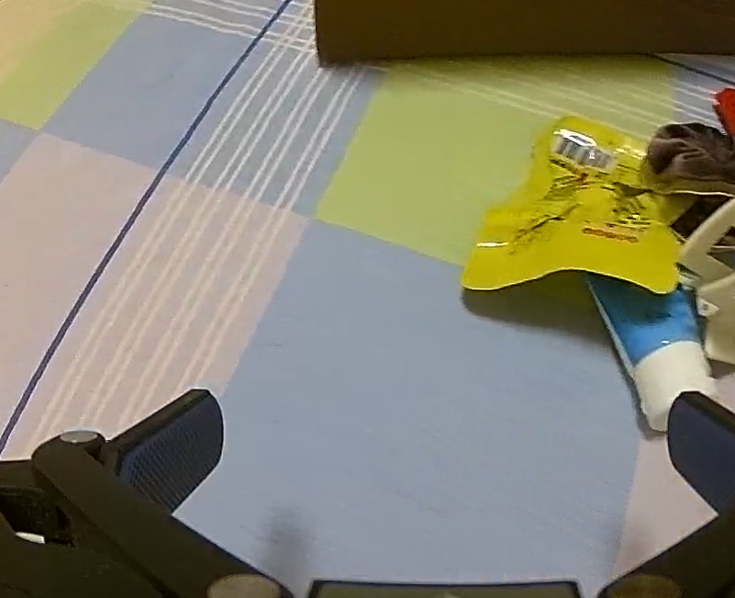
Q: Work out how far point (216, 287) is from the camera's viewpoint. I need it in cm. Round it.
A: Roughly 27 cm.
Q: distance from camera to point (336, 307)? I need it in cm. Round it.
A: Roughly 26 cm.
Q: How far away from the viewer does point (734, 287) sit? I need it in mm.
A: Roughly 206 mm.
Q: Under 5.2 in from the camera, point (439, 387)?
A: No.
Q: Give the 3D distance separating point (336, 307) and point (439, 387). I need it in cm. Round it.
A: Roughly 5 cm.
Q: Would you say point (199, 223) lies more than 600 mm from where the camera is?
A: No.
